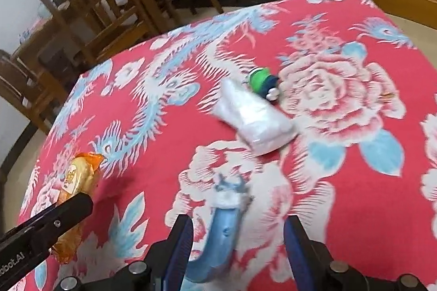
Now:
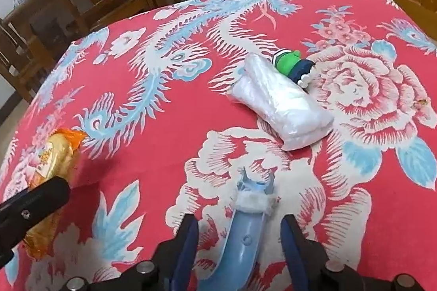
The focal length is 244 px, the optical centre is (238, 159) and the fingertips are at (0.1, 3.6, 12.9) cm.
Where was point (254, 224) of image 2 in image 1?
[231, 218]
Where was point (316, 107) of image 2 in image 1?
[278, 117]
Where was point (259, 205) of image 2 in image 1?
[232, 202]
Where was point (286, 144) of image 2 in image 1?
[254, 150]
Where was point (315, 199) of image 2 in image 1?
[283, 194]
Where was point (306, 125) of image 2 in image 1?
[268, 133]
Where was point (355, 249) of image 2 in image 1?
[320, 235]
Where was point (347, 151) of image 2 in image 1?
[312, 151]
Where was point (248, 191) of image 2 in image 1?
[224, 191]
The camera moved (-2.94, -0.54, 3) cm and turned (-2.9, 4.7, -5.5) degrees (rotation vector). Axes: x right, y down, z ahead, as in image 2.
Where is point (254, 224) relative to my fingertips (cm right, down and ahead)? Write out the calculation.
Match in image 1: (231, 218)
Lens distortion: small
With the camera's turn undone = (231, 218) rotated by (2.9, -4.7, 5.5) degrees = (206, 204)
Shift in x = 206 - 254 = -48 px
Pixels from centre = 206 - 238 = -32 px
Depth = (focal length * move right - pixels from centre * move ahead) / shift = (244 * (-2.94) - (-32) * 3) / (-48) = (-717.36 - (-96)) / (-48) = -621.36 / (-48) = 12.9 cm
Right of the camera = (x - centre x) * depth / focal length = (254 - 238) * 12.9 / 244 = 0.8 cm
Down from the camera = (y - centre y) * depth / focal length = (224 - 159) * 12.9 / 244 = 3.4 cm
Offset = (right, down, depth) - fingertips = (0.8, 3.4, 12.9) - (0.1, 3.6, 12.9) = (0.7, -0.2, 0.0) cm
If I closed now, would that point be between the fingertips? yes
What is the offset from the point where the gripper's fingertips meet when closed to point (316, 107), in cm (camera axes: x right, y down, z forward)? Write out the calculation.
Match in image 1: (278, 117)
Lens distortion: too large to triangulate
Depth by eye ≈ 13.8 cm
Right of the camera ≈ 4.6 cm
Down from the camera ≈ -3.1 cm
Offset = (right, down, depth) - fingertips = (4.6, -3.1, 13.8) - (0.1, 3.6, 12.9) = (4.5, -6.7, 0.9) cm
If I closed now, would that point be between the fingertips? no
